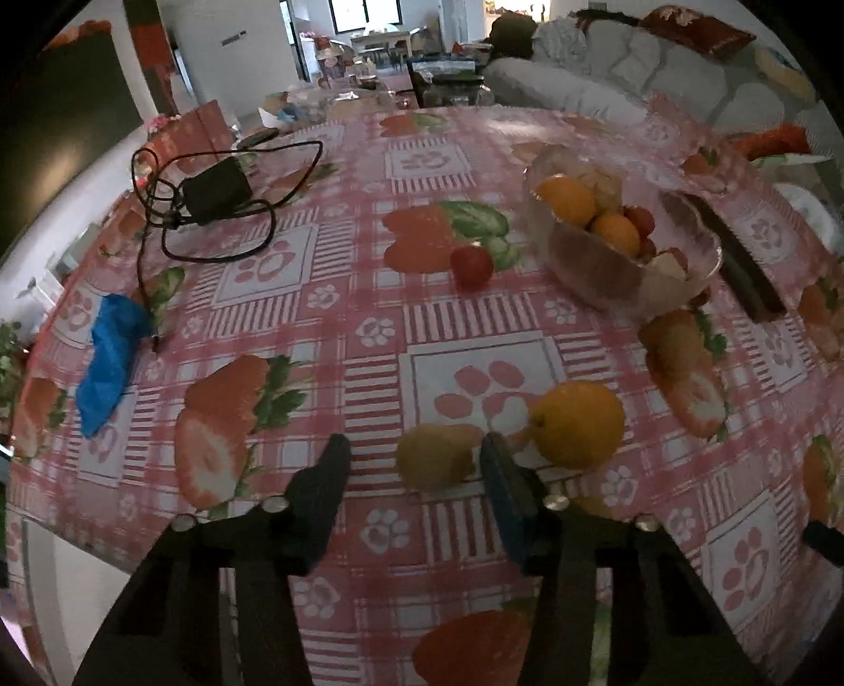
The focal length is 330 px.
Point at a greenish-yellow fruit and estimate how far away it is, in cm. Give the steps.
Position in the image: (434, 462)
Opposite edges: (395, 458), (473, 458)
Span in pixels = 473 - 395 = 78 px
Actual span: about 2.7 cm
Distance from the camera = focal length * actual span / span in pixels = 330 * 2.7 / 78 = 11.4 cm
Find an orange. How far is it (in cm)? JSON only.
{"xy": [577, 425], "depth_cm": 10.0}
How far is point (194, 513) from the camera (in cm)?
11.6
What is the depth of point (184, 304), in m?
0.191
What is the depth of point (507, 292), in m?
0.165
